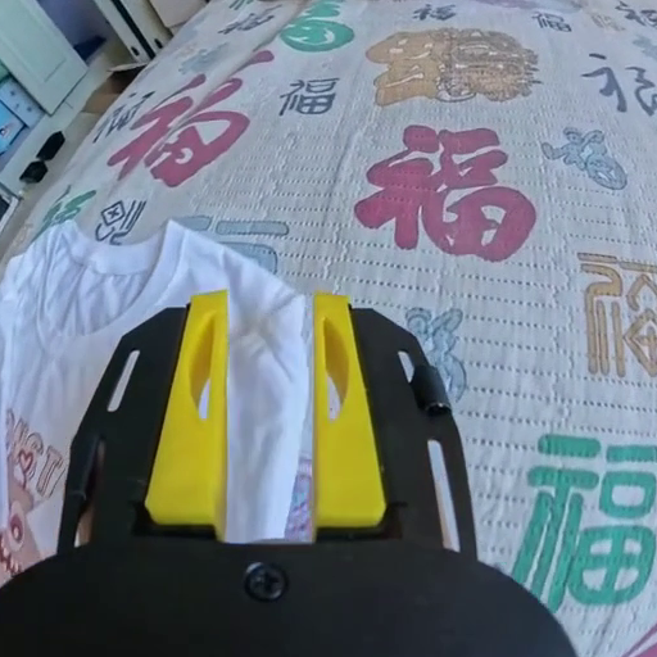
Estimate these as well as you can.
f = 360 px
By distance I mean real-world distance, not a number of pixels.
Measured point to point, the spot at (293, 472) and the spot at (534, 162) are 279 mm apart.
Measured point to point, the spot at (78, 69) and the spot at (461, 236) are 2372 mm apart.
Measured point to point, the spot at (241, 497) and the spot at (359, 329) are 148 mm apart.
The image puts the spot at (293, 250) at a depth of 256 mm.
